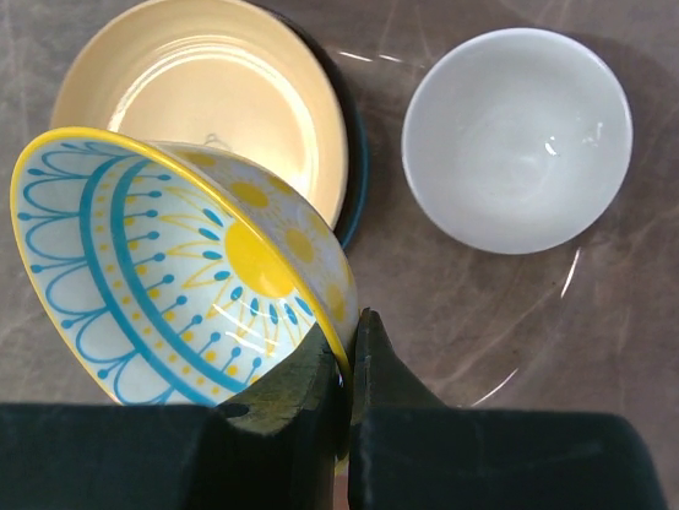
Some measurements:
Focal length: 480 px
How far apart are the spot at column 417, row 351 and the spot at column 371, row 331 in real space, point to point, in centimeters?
22.3 centimeters
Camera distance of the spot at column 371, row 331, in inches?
4.8 inches
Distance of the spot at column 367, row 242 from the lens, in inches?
13.3 inches
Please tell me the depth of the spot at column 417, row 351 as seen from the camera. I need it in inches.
13.2 inches
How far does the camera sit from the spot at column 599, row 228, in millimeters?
300 millimeters
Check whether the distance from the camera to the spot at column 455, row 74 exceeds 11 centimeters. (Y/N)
Y
